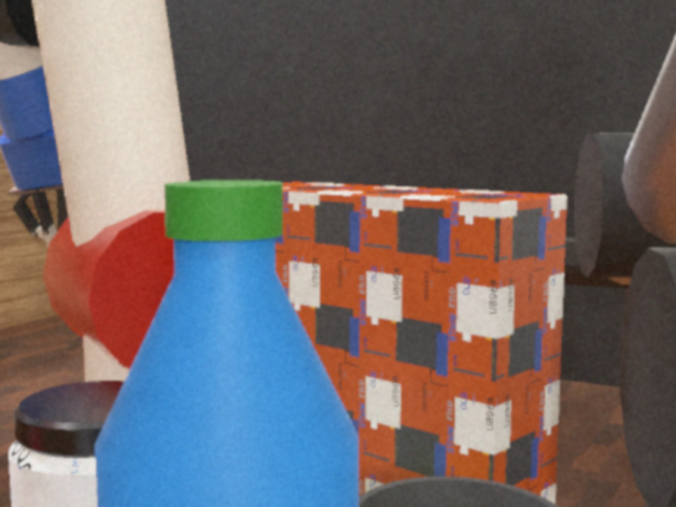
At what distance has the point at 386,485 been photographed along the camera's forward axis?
0.311m

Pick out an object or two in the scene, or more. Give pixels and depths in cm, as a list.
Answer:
- bottle [227, 436]: 20.6 cm

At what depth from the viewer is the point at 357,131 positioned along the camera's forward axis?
932 mm

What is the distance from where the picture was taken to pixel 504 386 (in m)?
0.386

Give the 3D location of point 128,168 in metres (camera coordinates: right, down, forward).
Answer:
(-0.125, -0.051, 0.531)

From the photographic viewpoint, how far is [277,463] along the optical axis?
0.207 meters

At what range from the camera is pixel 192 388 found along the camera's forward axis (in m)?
0.210

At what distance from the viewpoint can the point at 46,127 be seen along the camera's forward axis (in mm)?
884

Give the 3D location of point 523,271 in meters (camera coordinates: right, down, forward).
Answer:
(0.080, 0.008, 0.389)

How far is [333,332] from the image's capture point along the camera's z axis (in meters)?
0.440

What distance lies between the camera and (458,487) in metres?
0.317
